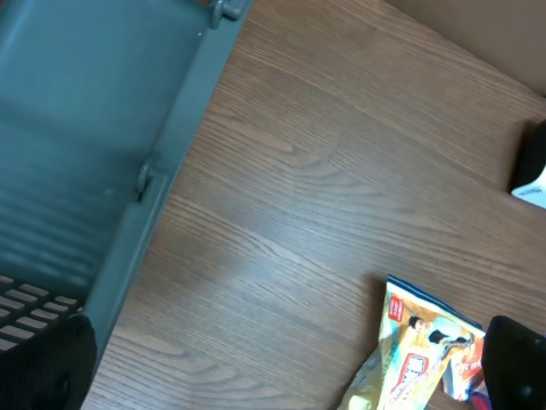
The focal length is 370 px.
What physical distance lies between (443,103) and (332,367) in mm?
394

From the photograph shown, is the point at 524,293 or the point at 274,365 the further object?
the point at 524,293

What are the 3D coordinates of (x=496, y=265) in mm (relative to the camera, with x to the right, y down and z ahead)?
(319, 87, 514)

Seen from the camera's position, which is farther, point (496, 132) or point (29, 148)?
point (496, 132)

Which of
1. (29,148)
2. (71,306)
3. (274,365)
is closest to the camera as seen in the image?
(71,306)

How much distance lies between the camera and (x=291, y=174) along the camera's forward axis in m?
0.48

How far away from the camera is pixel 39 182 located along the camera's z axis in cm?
40.2

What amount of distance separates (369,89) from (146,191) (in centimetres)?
40.7

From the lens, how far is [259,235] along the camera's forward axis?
46.7 centimetres

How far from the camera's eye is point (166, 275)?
0.45 metres

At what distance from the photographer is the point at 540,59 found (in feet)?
1.64

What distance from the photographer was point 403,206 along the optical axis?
1.639 feet

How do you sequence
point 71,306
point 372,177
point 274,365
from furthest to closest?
point 372,177, point 274,365, point 71,306

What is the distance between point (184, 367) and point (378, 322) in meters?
0.25

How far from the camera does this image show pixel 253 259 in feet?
1.52

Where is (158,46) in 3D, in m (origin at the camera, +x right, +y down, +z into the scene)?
(-0.133, -0.184, 0.432)

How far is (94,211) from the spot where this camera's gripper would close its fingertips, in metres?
0.37

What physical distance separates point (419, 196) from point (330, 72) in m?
0.21

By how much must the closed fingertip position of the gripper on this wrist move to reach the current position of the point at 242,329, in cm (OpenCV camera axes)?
(-3.8, 12.0, 36.0)

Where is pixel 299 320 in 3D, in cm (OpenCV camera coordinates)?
(3.4, 14.6, 46.6)

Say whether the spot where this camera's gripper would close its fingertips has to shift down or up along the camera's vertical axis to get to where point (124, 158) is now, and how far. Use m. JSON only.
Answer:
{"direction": "up", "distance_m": 0.086}

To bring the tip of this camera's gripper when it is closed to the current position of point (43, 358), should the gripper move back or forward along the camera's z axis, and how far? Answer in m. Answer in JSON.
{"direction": "back", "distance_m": 0.018}

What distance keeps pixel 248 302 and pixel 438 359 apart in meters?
0.24

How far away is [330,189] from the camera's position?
0.48 m

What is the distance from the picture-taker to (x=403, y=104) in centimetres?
51.2

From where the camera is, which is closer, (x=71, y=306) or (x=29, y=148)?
(x=71, y=306)

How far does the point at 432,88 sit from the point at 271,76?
0.766ft
